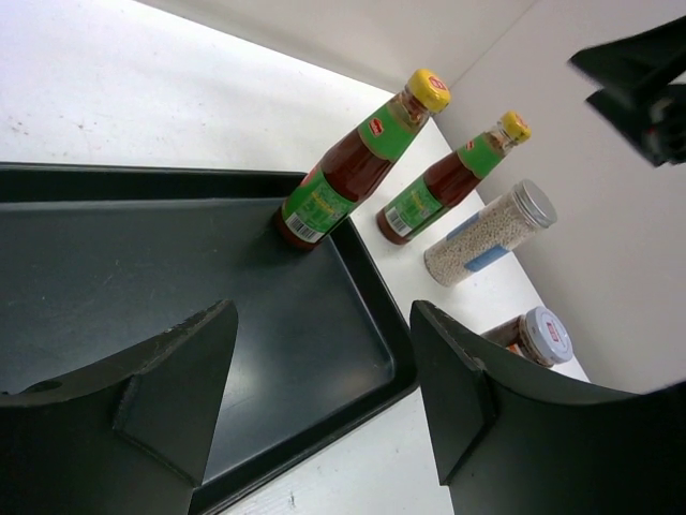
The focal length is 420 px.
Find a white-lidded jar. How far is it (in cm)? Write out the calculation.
Position in the image: (520, 214)
Edges: (430, 273), (546, 196)
Size in pixels = sqrt((546 - 430)**2 + (273 - 196)**2) = 139 px
True size ~ 15.6 cm
Distance from the camera = focal length * true size / size in pixels = 420 * 15.6 / 139 = 47.1 cm
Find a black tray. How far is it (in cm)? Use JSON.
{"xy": [115, 252], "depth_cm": 29.2}
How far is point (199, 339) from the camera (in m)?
0.111
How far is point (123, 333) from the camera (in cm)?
26.8
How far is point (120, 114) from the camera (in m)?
0.358
